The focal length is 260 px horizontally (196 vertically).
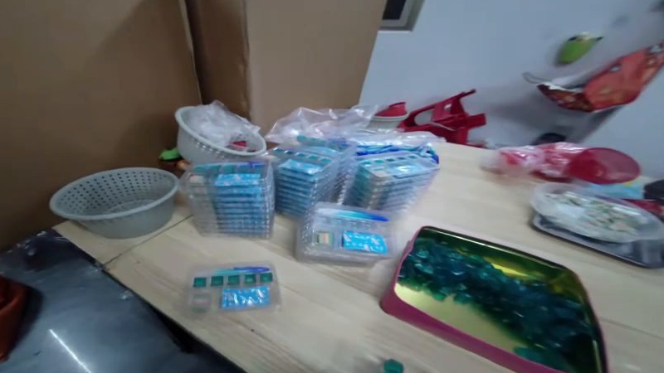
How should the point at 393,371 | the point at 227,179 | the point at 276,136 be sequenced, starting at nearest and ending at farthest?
1. the point at 393,371
2. the point at 227,179
3. the point at 276,136

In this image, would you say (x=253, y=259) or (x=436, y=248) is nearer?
(x=253, y=259)

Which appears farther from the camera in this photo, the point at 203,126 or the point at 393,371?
the point at 203,126

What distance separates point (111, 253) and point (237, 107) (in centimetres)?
58.1

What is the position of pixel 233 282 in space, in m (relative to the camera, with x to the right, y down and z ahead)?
(-0.165, 0.214, 0.395)

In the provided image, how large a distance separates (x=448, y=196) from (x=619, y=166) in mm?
529

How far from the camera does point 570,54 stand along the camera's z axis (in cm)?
169.1

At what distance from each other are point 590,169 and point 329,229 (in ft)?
3.079

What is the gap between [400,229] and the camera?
0.644 m

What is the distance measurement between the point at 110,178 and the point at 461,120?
1.786 meters

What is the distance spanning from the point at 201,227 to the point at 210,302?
0.198 metres

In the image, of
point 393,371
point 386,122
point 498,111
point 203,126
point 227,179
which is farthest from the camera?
point 498,111

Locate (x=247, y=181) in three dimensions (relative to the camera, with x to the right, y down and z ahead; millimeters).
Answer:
(-143, -13, 419)

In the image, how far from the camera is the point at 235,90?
0.674 m

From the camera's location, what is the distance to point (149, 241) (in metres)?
0.462

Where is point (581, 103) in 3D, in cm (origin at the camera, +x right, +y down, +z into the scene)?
(119.6, -53.8, 170.2)

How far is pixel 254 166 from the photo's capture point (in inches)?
18.04

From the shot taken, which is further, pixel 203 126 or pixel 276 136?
pixel 276 136

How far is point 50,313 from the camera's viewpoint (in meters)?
0.804

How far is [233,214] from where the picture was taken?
1.498 feet

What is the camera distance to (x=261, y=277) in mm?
417

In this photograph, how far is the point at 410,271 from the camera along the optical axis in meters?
0.493

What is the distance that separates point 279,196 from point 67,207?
17.31 inches
